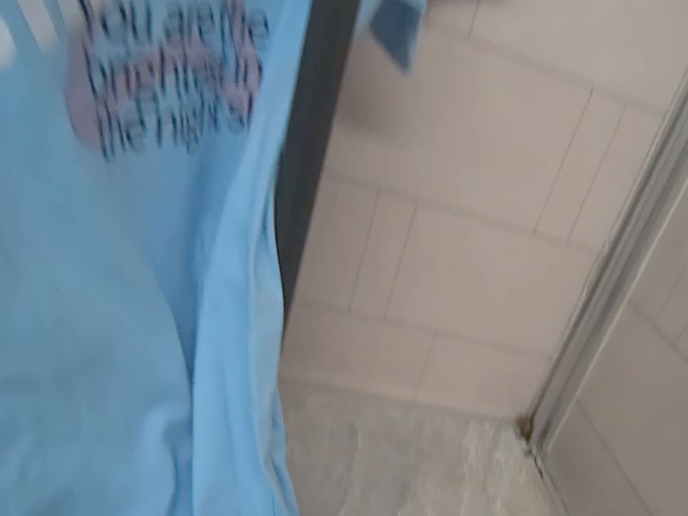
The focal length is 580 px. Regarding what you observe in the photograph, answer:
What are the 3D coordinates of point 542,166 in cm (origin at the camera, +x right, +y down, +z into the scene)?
(19.7, -8.1, 56.8)

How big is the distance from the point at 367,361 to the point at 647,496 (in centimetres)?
30.5

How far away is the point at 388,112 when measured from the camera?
0.538 metres

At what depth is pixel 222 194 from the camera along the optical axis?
1.114 feet

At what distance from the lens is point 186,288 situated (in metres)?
0.334

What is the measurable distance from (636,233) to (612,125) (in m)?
0.106

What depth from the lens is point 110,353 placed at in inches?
11.30

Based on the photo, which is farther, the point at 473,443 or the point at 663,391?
the point at 473,443

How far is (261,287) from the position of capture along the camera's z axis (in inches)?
12.20

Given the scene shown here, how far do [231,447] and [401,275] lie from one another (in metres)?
0.308

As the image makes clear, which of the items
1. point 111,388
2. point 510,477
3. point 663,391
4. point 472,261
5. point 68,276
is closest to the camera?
point 68,276

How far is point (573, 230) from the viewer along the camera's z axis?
1.944 ft

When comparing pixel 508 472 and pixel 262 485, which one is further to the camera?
pixel 508 472

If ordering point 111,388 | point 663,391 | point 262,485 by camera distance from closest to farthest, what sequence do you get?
point 111,388, point 262,485, point 663,391

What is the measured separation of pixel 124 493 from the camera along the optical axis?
0.301 metres

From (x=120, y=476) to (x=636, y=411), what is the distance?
1.341ft

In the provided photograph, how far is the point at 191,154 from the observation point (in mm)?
316

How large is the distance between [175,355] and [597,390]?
0.391 metres

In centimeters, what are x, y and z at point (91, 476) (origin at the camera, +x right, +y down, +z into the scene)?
(-12.0, 10.1, 28.7)

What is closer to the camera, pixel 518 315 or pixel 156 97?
pixel 156 97

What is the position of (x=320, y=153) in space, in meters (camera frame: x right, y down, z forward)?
(-0.009, -0.046, 0.311)

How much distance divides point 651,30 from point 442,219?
0.243 m

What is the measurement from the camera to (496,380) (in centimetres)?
64.5
